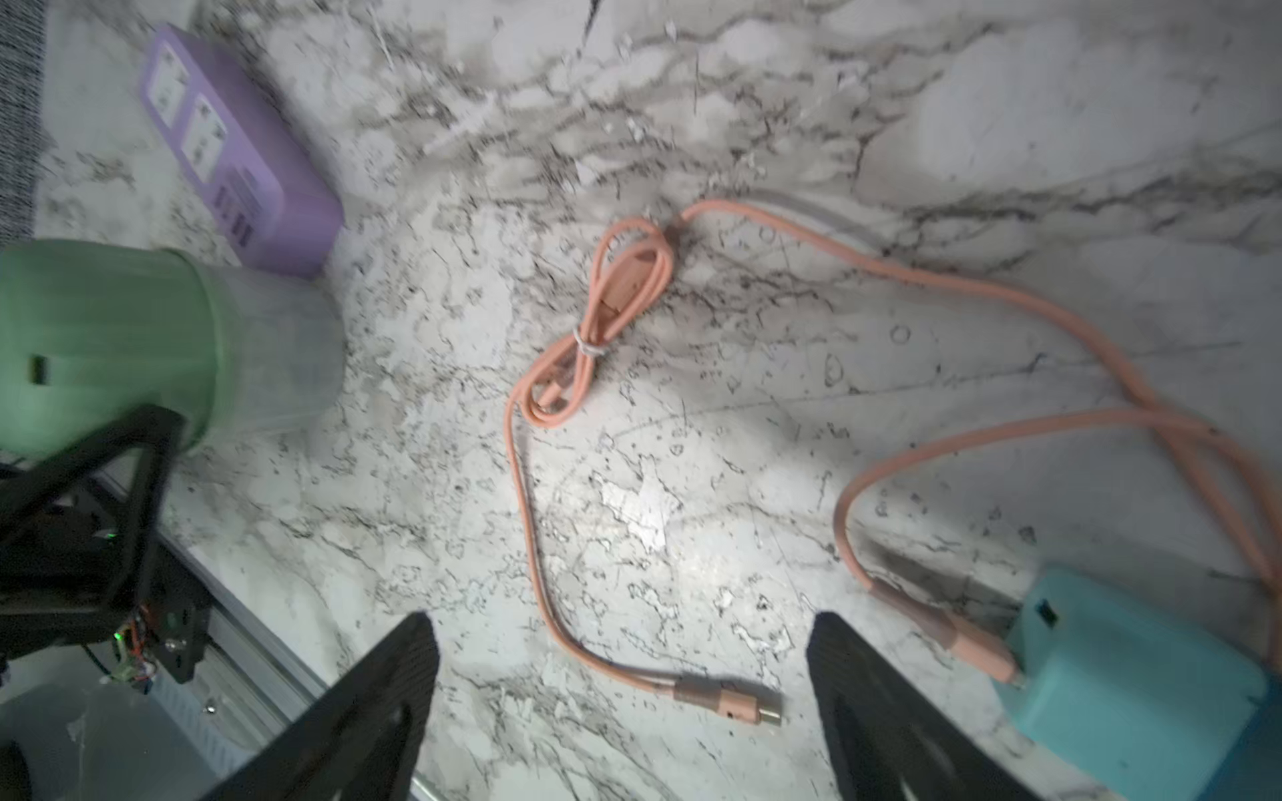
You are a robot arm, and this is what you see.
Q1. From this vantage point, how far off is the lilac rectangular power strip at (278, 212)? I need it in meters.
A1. About 0.226 m

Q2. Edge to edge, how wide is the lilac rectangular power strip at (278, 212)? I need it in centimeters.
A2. About 6.0 cm

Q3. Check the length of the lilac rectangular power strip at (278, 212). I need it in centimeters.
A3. About 16.7 cm

